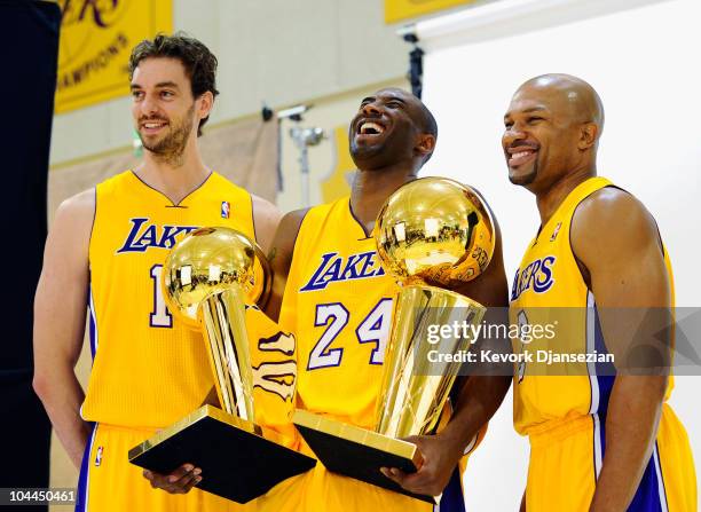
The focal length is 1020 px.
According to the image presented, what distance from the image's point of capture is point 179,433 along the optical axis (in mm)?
2291

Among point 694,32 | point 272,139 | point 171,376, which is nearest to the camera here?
point 171,376

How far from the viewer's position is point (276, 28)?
7758mm

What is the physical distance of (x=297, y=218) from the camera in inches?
120

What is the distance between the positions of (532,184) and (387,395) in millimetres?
792

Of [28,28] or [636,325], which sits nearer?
[636,325]

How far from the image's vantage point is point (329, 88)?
726 centimetres

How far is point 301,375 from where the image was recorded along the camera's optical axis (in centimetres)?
273

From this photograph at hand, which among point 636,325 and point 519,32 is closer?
point 636,325

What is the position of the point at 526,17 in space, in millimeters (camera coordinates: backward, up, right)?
(-3982, 933, 688)

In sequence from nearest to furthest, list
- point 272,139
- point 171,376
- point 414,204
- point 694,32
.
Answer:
1. point 414,204
2. point 171,376
3. point 694,32
4. point 272,139

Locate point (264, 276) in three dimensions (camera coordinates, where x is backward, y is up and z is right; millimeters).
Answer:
(-2783, -56, -237)

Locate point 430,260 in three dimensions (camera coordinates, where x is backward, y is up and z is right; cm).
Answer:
(-235, -1, 18)

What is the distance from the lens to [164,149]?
327 cm

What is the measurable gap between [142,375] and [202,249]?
0.59 metres

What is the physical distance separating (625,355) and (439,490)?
1.78 ft

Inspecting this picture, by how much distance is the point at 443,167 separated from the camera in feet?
13.6

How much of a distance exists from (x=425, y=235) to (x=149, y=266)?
111 centimetres

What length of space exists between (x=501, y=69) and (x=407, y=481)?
226 centimetres

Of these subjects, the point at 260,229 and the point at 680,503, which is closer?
the point at 680,503

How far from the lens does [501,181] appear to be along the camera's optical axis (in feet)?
12.9

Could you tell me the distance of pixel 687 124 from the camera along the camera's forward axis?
349 centimetres

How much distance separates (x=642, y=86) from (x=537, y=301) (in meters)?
1.45
